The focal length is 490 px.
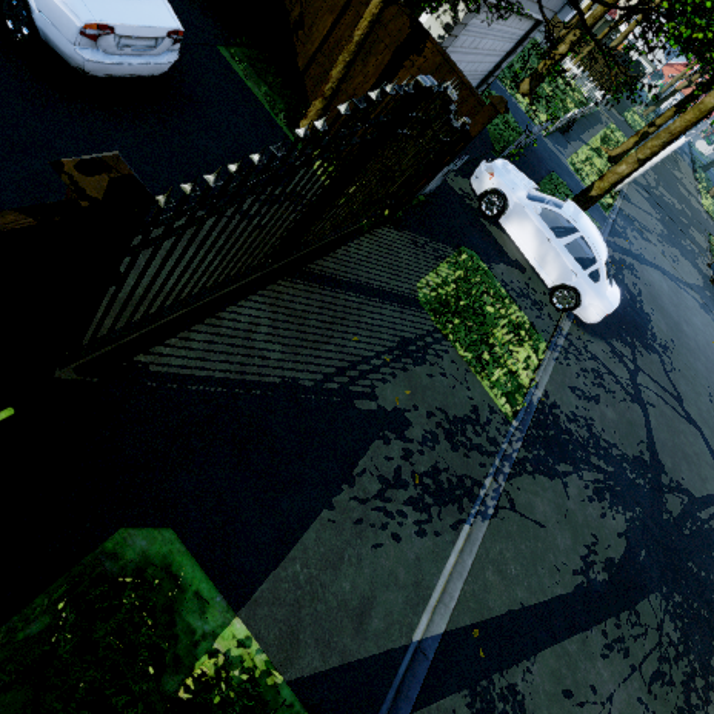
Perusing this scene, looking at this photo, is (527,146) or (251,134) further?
(527,146)

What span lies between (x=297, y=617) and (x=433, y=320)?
5034mm

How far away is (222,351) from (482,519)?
4.16 metres

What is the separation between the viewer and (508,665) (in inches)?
236

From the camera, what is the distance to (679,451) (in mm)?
12263

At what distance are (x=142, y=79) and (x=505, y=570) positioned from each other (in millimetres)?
7893

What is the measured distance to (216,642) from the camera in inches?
160

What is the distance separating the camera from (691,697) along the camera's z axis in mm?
7884

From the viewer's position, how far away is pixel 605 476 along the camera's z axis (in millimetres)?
9519

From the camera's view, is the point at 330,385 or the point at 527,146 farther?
the point at 527,146

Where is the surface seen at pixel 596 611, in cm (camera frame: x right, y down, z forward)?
(332, 354, 745)

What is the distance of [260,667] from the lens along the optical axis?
166 inches

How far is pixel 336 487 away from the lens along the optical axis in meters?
5.49

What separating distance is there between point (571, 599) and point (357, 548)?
3.71 metres

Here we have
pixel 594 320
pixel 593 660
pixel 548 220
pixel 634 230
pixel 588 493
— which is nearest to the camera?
pixel 593 660

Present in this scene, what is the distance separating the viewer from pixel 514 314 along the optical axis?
33.5 feet

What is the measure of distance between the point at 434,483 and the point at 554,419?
3885mm

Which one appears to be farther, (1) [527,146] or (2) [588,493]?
(1) [527,146]

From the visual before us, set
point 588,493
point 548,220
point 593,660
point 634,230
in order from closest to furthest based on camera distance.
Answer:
point 593,660 → point 588,493 → point 548,220 → point 634,230

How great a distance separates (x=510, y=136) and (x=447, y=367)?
40.1 feet

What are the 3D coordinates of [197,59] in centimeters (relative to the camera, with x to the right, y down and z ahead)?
(-255, -476, 738)

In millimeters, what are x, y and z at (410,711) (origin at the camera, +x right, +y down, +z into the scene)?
(482, 3346, 4986)

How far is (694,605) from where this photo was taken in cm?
923
